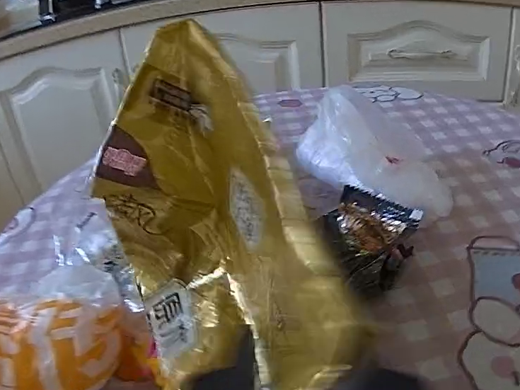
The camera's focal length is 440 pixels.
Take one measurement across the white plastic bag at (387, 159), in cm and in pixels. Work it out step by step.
True span ≈ 9.8 cm
Opposite edges: (312, 122), (451, 192)
Apparent span = √((451 - 312)² + (192 - 122)²) = 156 px
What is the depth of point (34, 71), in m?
0.791
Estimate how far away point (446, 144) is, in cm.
35.7
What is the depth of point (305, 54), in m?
0.821
